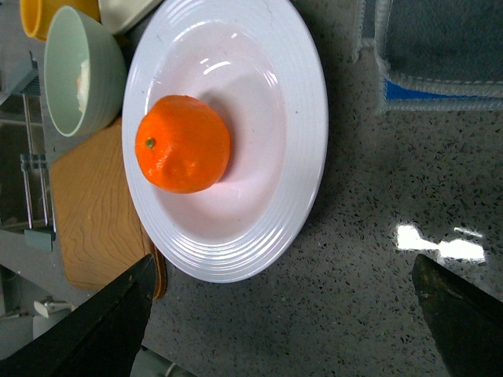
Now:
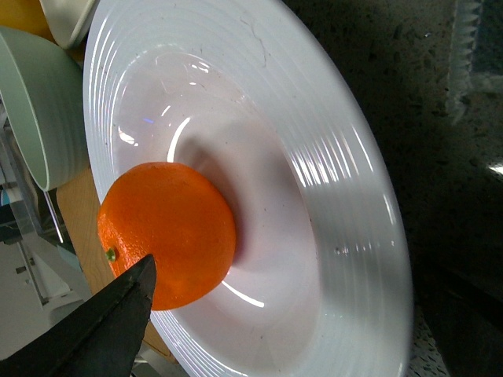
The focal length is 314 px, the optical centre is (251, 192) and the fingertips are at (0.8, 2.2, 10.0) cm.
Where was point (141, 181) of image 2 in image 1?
[177, 100]
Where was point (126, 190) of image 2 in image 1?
[168, 102]
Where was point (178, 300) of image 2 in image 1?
[188, 180]
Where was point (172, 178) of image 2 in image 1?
[196, 103]
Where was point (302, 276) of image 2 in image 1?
[272, 168]
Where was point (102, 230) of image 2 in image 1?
[146, 126]
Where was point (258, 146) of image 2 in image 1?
[256, 89]
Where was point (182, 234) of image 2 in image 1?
[200, 131]
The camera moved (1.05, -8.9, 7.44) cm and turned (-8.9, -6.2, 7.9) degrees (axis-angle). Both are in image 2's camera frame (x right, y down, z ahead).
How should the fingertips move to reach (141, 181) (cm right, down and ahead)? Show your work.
In image 1: (177, 100)
Lens distortion: small
Without the rotation = (177, 100) rotated by (8.9, 6.2, -7.9) degrees = (193, 56)
Parallax in y = 56 - 181 = -125 px
Pixels from centre = 56 - 192 = -136 px
Depth = (focal length × move down - pixels from centre × move ahead) / parallax = (314 × (-8.9) - (-136) × 7.44) / (-125) = (-2794.6 - (-1011.84)) / (-125) = -1782.76 / (-125) = 14.3 cm
Right of the camera = (x - centre x) × depth / focal length = (141 - 251) × 14.3 / 314 = -5.0 cm
Down from the camera = (y - centre y) × depth / focal length = (181 - 192) × 14.3 / 314 = -0.5 cm
Offset = (right, down, depth) - fingertips = (-5.0, -0.5, 14.3) - (0.8, 2.2, 10.0) = (-5.8, -2.7, 4.3) cm
Would closing now pinch that exact spot? no
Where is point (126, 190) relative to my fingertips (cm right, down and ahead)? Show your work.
In image 1: (168, 102)
Lens distortion: small
Without the rotation = (168, 102) rotated by (8.9, 6.2, -7.9) degrees = (185, 60)
Parallax in y = 60 - 190 = -130 px
Pixels from centre = 60 - 192 = -132 px
Depth = (focal length × move down - pixels from centre × move ahead) / parallax = (314 × (-8.9) - (-132) × 7.44) / (-130) = (-2794.6 - (-982.08)) / (-130) = -1812.52 / (-130) = 13.9 cm
Right of the camera = (x - centre x) × depth / focal length = (126 - 251) × 13.9 / 314 = -5.5 cm
Down from the camera = (y - centre y) × depth / focal length = (190 - 192) × 13.9 / 314 = -0.1 cm
Offset = (right, down, depth) - fingertips = (-5.5, -0.1, 13.9) - (0.8, 2.2, 10.0) = (-6.3, -2.3, 3.9) cm
Would closing now pinch that exact spot? no
